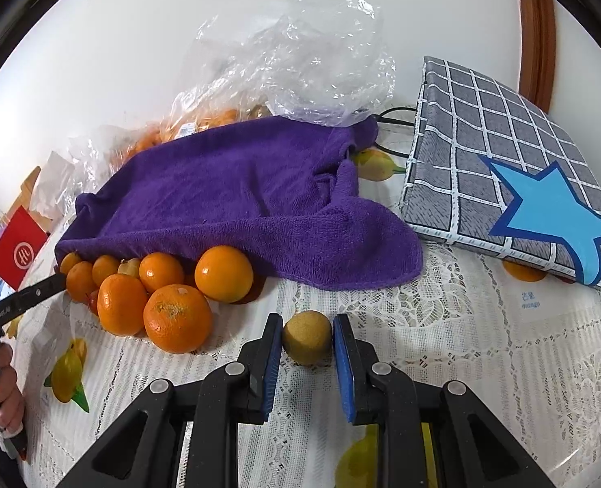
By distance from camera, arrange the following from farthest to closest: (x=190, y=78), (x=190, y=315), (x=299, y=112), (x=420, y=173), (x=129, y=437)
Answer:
(x=190, y=78) → (x=299, y=112) → (x=420, y=173) → (x=190, y=315) → (x=129, y=437)

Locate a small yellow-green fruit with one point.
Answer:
[306, 337]

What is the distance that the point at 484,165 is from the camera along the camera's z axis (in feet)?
0.58

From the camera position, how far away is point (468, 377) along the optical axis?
91 millimetres

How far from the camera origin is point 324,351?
0.344ft

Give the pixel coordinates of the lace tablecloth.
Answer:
[444, 347]

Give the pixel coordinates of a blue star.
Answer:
[518,172]

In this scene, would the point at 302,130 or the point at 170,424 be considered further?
the point at 302,130

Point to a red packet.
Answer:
[17,251]

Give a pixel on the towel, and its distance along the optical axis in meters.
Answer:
[238,201], 0.217 meters

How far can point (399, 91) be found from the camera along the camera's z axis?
374 millimetres

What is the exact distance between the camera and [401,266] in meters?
0.14

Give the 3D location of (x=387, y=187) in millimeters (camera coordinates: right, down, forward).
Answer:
(76, -51, 208)

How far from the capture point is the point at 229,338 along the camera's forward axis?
13.2 centimetres

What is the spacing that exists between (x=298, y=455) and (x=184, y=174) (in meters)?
0.32

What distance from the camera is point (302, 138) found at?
274 millimetres

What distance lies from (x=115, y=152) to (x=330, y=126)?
1.352 feet

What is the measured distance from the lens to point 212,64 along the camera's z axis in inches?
13.89

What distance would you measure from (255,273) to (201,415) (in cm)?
11.3

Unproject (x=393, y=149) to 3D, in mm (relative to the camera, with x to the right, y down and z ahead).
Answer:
(104, -109, 255)

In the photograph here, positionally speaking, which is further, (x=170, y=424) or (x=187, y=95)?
(x=187, y=95)

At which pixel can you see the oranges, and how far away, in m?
[177, 317], 0.116 m

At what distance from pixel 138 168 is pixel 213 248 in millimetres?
297
